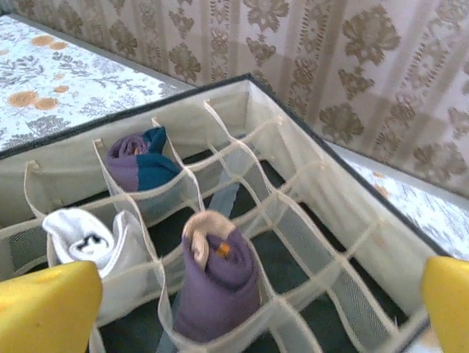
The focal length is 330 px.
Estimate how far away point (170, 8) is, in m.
0.51
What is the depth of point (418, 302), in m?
0.29
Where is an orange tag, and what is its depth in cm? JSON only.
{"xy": [223, 250], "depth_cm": 27.2}
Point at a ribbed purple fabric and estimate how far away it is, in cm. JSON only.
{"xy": [219, 297], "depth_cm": 23.6}
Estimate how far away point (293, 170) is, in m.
0.39
